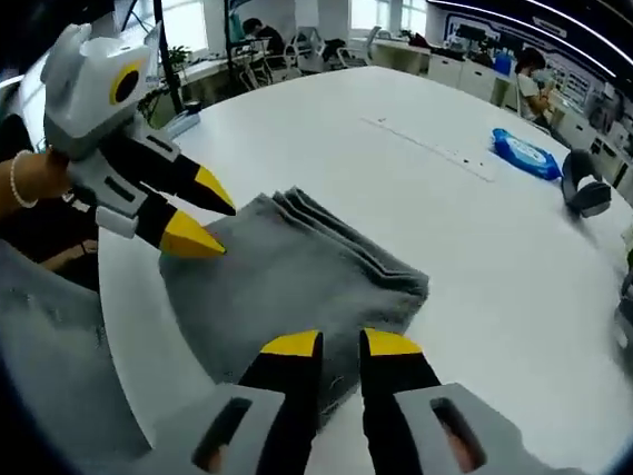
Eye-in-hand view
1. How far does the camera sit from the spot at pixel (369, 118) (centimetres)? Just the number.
45
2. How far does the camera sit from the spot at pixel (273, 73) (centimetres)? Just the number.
260
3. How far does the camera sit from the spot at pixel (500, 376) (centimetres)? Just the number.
14
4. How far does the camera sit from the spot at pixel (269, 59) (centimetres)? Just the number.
232
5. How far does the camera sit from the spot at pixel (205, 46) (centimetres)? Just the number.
287
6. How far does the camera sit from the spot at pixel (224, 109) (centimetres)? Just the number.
57
